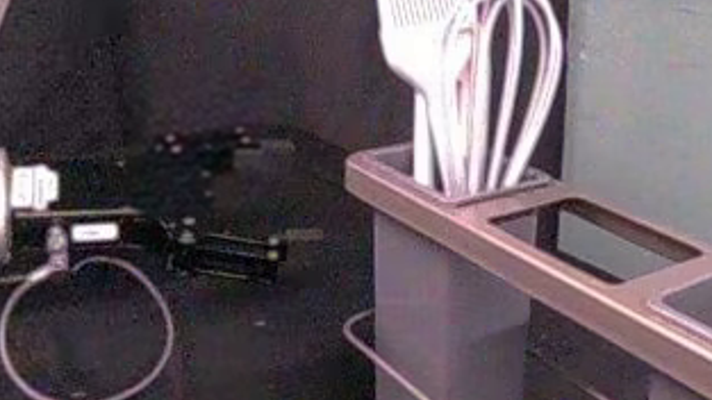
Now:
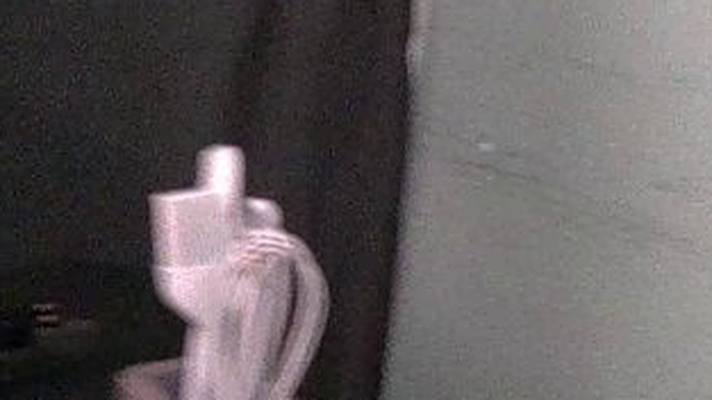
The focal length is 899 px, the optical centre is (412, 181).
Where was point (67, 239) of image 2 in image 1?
[233, 101]
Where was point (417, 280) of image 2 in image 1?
[587, 117]
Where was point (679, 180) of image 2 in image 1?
out of view
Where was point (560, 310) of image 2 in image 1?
out of view
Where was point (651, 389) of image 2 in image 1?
out of view
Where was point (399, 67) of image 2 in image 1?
out of view
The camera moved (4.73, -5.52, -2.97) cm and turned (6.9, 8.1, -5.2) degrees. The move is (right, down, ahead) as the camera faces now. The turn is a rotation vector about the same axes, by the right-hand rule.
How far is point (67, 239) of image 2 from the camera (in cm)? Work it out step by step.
Match in image 1: (233, 101)
Lens distortion: small
With the camera's turn undone = (233, 101) rotated by (-6.9, -8.1, 5.2) degrees = (101, 186)
Shift in y = 186 - 239 = -53 px
Pixels from centre = 186 - 181 = 5 px
Depth = (focal length · move down - pixels from centre · move ahead) / shift = (899 · (-5.52) - 5 · (-2.97)) / (-53) = (-4962.48 - (-14.85)) / (-53) = -4947.63 / (-53) = 93.4 cm
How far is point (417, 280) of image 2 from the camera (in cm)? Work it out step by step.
Match in image 1: (587, 117)
Lens distortion: small
With the camera's turn undone = (587, 117) rotated by (-6.9, -8.1, 5.2) degrees = (458, 236)
Shift in y = 236 - 280 = -44 px
Pixels from centre = 236 - 181 = 55 px
Depth = (focal length · move down - pixels from centre · move ahead) / shift = (899 · (-5.52) - 55 · (-2.97)) / (-44) = (-4962.48 - (-163.35)) / (-44) = -4799.13 / (-44) = 109.1 cm
